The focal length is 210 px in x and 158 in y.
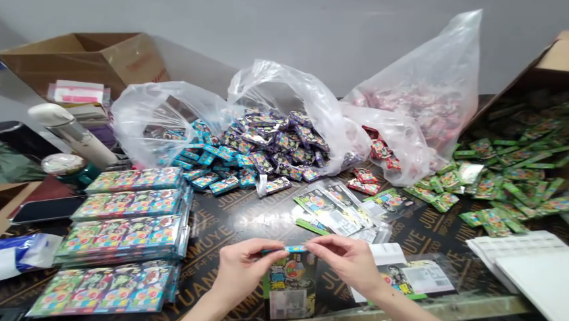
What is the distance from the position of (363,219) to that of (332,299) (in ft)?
0.81

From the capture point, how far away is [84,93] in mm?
651

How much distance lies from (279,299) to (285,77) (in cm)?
66.1

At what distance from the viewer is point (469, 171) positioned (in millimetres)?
583

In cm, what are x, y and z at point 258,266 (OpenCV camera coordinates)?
(-3.5, 18.4, 24.4)

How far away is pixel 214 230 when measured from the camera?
1.529ft

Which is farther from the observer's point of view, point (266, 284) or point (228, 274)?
point (266, 284)

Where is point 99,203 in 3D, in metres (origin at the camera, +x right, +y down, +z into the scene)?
(-0.387, 0.121, 0.413)

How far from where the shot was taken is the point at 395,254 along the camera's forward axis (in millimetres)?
426

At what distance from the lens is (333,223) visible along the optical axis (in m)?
0.49

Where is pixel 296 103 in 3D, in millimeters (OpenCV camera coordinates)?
(45, -287, 886)

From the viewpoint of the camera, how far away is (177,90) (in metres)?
0.52

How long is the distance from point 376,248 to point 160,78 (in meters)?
1.13

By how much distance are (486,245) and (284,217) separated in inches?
18.89

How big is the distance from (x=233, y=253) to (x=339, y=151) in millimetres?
457

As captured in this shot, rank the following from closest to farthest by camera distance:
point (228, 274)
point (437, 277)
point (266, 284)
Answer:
point (228, 274) < point (266, 284) < point (437, 277)

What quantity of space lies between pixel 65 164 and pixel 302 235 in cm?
60.3

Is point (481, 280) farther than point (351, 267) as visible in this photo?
Yes

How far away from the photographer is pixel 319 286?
0.36 meters

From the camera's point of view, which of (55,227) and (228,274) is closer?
(228,274)

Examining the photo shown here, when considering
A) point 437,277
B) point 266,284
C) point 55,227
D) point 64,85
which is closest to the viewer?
point 266,284

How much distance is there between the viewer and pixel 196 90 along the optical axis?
600 mm

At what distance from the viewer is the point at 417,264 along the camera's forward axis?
1.343 feet
